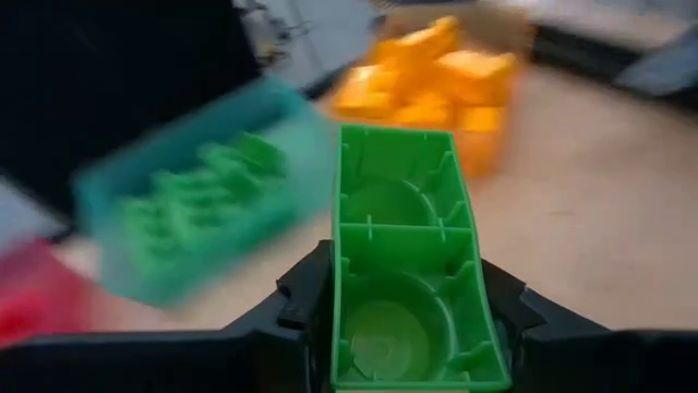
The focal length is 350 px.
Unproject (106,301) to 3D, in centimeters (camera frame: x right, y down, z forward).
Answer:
(-24.8, 10.3, 35.3)

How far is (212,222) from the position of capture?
35.5 centimetres

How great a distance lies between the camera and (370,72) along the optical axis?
0.43 m

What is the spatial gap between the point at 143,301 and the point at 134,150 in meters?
0.19

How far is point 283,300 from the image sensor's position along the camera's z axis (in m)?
0.07

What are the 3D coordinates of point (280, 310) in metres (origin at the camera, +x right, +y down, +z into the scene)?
(-0.013, 0.020, 0.063)

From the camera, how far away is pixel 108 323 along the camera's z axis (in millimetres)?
336

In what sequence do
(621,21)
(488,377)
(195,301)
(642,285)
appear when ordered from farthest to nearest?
1. (621,21)
2. (195,301)
3. (642,285)
4. (488,377)

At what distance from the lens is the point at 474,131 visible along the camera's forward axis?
13.67 inches

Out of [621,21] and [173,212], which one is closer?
[173,212]

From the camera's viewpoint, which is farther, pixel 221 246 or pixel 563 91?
pixel 563 91

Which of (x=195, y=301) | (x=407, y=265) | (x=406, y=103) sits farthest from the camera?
(x=406, y=103)

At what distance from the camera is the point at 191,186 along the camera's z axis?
39.1cm

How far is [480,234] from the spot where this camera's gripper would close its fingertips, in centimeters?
24.9

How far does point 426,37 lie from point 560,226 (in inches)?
10.11

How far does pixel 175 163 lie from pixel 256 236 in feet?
0.58

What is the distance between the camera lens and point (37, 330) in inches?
11.04

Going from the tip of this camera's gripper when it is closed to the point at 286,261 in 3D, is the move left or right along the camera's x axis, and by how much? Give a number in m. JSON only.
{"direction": "left", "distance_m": 0.074}

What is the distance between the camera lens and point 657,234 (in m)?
0.30

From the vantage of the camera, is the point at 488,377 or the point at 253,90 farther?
the point at 253,90

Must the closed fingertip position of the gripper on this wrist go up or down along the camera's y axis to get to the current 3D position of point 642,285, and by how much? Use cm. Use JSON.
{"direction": "down", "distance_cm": 4.8}

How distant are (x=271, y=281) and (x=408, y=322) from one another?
0.27 m

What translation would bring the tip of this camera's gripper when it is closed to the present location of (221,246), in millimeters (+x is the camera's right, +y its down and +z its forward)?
(-132, 24, 221)

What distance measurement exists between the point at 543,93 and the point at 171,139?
469 mm

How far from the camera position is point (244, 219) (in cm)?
32.7

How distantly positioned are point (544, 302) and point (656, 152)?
1.329ft

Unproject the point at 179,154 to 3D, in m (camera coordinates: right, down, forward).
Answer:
(-0.215, -0.057, 0.439)
